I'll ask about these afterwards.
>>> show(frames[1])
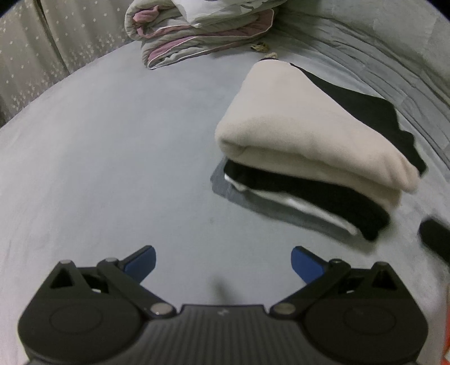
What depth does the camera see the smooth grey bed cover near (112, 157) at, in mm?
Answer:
Approx. 356 mm.
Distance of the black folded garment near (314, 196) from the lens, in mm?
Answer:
Approx. 200 mm.
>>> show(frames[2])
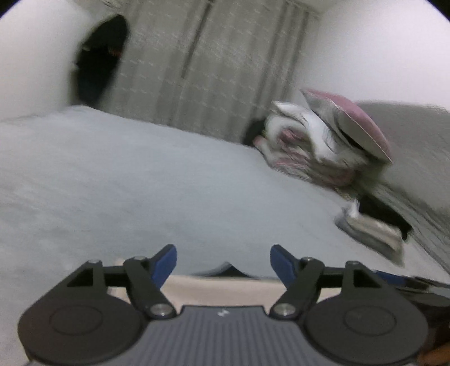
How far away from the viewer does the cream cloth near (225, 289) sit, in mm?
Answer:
Approx. 204 mm.
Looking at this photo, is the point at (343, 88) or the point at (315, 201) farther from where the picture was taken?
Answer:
The point at (343, 88).
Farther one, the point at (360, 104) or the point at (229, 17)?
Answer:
The point at (229, 17).
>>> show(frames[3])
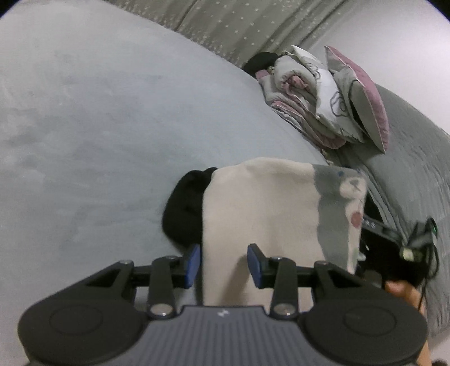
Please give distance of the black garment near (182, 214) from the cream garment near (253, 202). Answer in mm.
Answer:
Approx. 66 mm.
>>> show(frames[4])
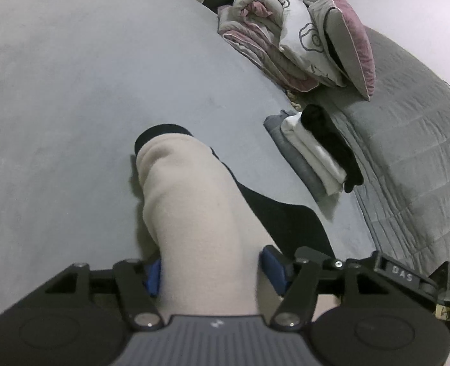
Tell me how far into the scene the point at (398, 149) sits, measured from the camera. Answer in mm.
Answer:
Approx. 640 mm.
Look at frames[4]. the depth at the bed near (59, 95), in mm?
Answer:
Approx. 155 mm.
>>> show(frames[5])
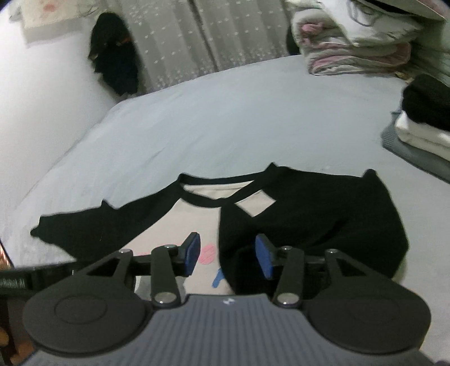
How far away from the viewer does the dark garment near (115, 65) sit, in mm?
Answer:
Approx. 1754 mm.
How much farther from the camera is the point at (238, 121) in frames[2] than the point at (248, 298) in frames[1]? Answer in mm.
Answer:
2086 mm.
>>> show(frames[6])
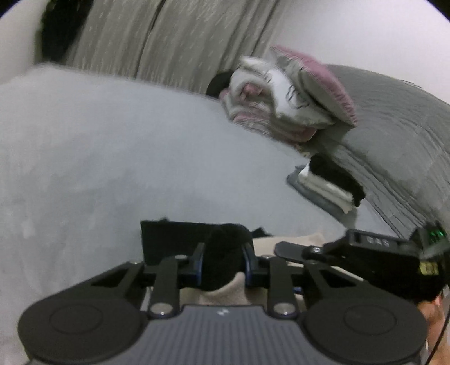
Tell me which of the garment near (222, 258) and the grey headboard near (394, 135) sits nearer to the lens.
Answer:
The garment.
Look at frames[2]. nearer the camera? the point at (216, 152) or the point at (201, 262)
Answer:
The point at (201, 262).
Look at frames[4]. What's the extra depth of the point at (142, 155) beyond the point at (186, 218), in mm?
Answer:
Approx. 33 mm.
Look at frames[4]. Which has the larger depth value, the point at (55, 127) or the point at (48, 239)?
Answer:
The point at (55, 127).
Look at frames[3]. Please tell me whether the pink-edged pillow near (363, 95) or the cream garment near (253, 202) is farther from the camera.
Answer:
The pink-edged pillow.
